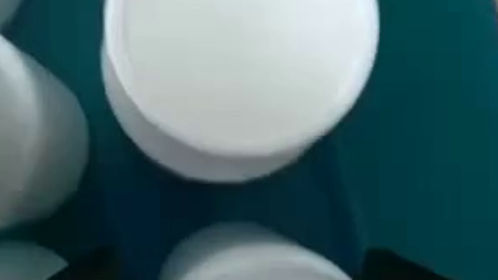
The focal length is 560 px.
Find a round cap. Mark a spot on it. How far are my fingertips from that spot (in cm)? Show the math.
Where the fingertips would meet: at (243, 273), depth ≈ 11.0 cm
Round cap: at (242, 4), depth ≈ 7.1 cm
Ahead = object depth - fingertip depth = 7.1 - 11.0 = -3.9 cm
Right of the fingertips ≈ -0.4 cm
Down from the fingertips ≈ -4.1 cm
Total distance = sqrt(ahead^2 + right^2 + down^2) = sqrt((-3.9)^2 + (-0.4)^2 + (-4.1)^2) = 5.7 cm
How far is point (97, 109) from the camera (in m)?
0.139
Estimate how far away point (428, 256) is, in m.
0.137
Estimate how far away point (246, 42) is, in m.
0.071
